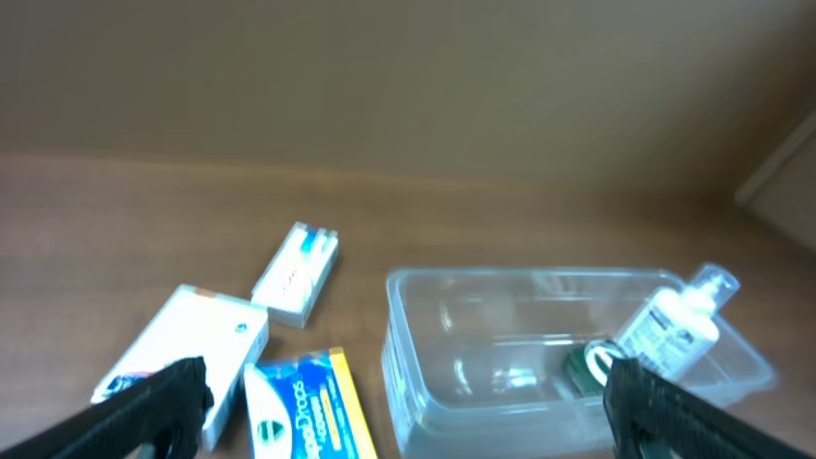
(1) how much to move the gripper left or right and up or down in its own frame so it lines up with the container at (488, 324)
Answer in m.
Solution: 0.081 meters right / 0.199 meters down.
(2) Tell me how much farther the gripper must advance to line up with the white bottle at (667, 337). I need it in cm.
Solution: 22.5 centimeters.
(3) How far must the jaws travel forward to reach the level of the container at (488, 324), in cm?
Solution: 26.6 centimeters.
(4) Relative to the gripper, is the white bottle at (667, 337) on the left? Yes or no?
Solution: No.
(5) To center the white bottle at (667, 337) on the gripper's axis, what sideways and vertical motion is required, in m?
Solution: 0.237 meters right / 0.181 meters down.
